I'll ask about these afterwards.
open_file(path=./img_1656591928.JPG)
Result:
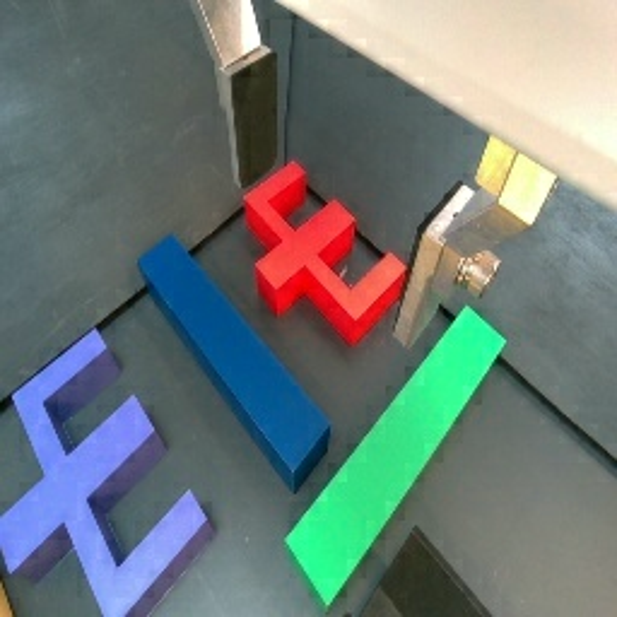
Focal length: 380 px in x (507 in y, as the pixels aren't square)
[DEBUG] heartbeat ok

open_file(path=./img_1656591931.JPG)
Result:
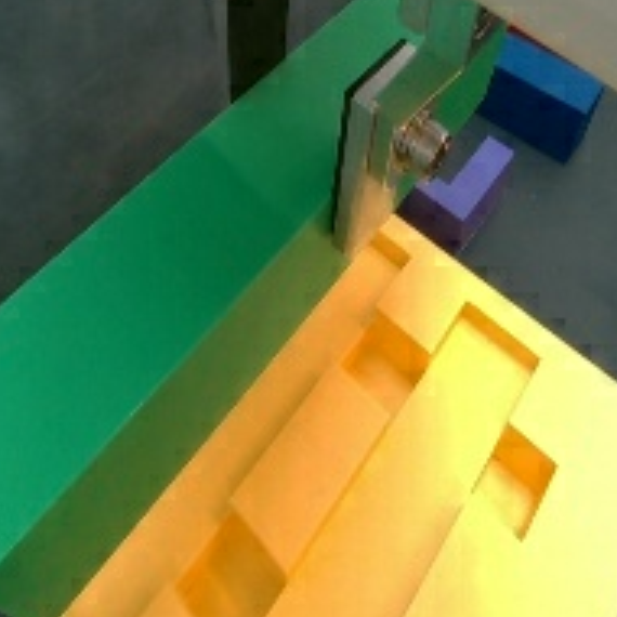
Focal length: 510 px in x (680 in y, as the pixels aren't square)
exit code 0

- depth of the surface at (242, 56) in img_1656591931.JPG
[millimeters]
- 134 millimeters
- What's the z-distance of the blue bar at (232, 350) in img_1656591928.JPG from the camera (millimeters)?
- 289 millimeters
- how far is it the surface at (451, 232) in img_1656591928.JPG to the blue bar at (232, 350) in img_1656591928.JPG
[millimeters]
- 208 millimeters
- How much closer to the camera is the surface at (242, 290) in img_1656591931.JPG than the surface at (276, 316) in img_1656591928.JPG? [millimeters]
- 236 millimeters
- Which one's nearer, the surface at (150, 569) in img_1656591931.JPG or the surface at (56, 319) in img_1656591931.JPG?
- the surface at (56, 319) in img_1656591931.JPG
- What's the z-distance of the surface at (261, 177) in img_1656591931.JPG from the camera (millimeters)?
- 128 millimeters
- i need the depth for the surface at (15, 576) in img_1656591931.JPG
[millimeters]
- 91 millimeters
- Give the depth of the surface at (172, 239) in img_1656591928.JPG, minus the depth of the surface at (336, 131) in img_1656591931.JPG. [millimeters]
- 210 millimeters
